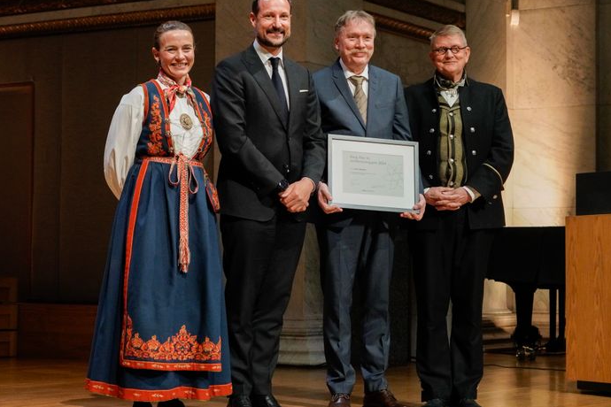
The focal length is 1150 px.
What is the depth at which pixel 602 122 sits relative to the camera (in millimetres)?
10701

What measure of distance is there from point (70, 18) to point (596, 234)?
15.6 ft

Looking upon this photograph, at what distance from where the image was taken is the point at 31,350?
871 cm

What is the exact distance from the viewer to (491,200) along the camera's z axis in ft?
16.7

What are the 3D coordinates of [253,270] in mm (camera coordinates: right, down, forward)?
(-211, 272, 4664)

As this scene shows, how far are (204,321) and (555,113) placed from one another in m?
6.93

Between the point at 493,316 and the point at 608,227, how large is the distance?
4.47m

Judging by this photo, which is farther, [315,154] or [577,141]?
[577,141]

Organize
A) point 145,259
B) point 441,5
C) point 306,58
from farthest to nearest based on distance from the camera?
1. point 441,5
2. point 306,58
3. point 145,259

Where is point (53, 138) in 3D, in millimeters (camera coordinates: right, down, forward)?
(-1989, -514, 9068)

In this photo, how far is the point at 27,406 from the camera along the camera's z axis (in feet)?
17.1

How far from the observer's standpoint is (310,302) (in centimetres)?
777

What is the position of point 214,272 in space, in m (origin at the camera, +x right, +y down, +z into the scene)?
(-0.36, 0.27, 4.54)

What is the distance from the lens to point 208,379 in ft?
14.7

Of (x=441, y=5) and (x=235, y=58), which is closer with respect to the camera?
(x=235, y=58)

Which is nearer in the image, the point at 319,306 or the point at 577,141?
the point at 319,306

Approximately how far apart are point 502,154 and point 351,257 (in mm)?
887

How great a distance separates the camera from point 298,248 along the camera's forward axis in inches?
190

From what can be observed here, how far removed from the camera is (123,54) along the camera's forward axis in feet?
28.9

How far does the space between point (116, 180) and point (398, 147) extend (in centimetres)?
121

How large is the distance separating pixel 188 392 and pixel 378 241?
1.07 m

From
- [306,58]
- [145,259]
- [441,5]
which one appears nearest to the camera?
[145,259]

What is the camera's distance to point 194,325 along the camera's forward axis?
4485 millimetres
